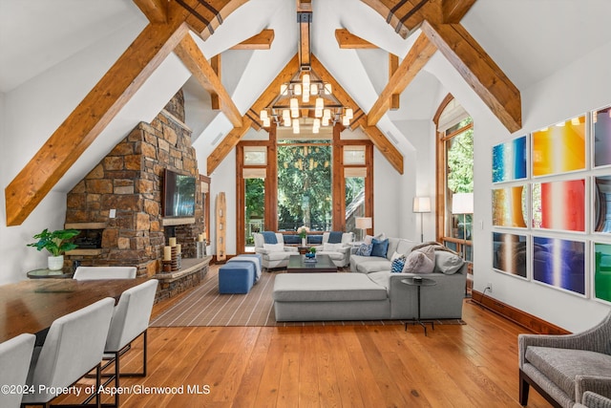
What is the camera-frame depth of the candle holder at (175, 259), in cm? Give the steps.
Edges: (175, 245), (175, 271)
True size across the line of sight ~ 39.9 cm
Apparent size = 271 - 245 = 26 px
Focal length ~ 330 px
Distance = focal length * true size / apparent size = 330 * 39.9 / 26 = 506.4 cm
